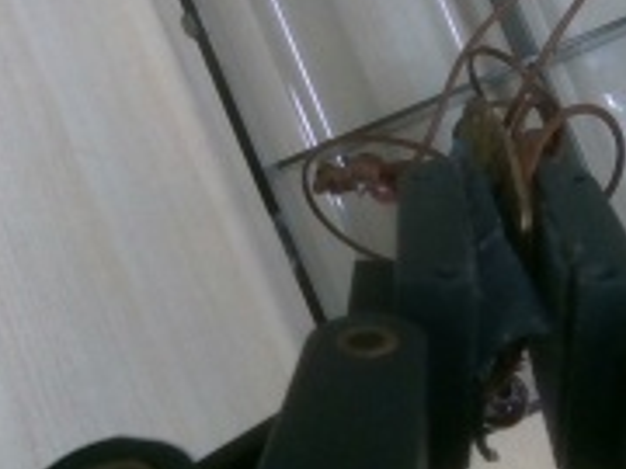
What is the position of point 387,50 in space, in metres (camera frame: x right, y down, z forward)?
(0.018, -0.045, 0.180)

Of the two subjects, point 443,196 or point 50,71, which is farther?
point 50,71

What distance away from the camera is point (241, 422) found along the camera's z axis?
19.1 centimetres

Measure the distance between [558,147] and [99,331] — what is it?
127 millimetres

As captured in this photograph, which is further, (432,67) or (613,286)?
(432,67)

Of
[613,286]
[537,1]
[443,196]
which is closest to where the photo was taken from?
[613,286]

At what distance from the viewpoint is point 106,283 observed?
192 mm

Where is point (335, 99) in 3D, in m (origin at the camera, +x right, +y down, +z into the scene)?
(0.006, -0.033, 0.182)

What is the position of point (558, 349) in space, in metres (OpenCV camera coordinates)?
(0.026, 0.012, 0.078)

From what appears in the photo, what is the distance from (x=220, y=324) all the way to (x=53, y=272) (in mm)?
42

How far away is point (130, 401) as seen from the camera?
19.3cm

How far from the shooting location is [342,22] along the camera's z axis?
180mm

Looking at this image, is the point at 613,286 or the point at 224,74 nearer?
the point at 613,286

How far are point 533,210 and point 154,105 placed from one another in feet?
0.391

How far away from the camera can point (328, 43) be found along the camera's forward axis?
18.1cm

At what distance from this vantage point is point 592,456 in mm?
78

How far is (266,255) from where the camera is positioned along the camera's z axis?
188 mm

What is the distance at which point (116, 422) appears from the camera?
0.637ft

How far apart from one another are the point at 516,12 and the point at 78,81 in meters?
0.107

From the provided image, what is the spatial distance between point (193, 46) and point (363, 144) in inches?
1.87

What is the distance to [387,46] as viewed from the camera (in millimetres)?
180

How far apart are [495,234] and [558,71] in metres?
0.099

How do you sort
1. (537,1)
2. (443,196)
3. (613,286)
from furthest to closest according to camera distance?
(537,1), (443,196), (613,286)
